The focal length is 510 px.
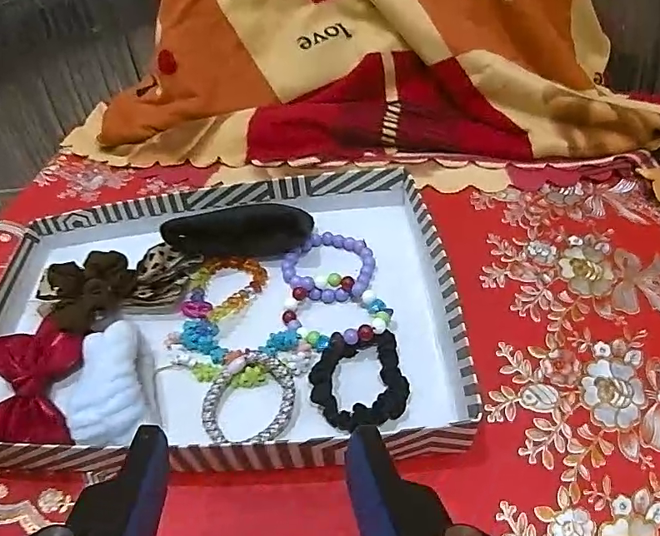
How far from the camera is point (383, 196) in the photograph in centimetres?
41.5

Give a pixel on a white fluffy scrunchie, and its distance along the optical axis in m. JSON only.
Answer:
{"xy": [107, 383], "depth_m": 0.265}

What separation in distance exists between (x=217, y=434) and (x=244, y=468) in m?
0.030

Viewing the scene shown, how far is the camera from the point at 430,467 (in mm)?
260

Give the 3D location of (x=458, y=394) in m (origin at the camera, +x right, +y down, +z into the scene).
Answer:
(0.075, 0.070, 0.282)

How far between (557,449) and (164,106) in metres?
0.516

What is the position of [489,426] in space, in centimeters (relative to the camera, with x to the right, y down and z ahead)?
(9.3, 8.8, 27.5)

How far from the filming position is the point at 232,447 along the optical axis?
0.237m

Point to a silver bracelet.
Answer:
(249, 399)

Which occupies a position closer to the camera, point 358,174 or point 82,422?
point 82,422

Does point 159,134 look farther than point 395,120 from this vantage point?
Yes

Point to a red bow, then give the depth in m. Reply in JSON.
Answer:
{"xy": [32, 374], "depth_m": 0.292}

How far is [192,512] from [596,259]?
33.7 cm

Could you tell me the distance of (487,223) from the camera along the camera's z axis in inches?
15.92

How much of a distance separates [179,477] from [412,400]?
5.50 inches

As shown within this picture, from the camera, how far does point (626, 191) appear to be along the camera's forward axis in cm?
42.6

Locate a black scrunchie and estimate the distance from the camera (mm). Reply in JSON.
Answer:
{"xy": [357, 379], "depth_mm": 302}

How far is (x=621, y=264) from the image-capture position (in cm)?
35.9

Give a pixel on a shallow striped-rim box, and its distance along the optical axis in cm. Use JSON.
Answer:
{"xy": [445, 295], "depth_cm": 31.4}

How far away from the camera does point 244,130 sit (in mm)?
489

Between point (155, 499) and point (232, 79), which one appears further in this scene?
point (232, 79)

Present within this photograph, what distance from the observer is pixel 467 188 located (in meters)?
0.439
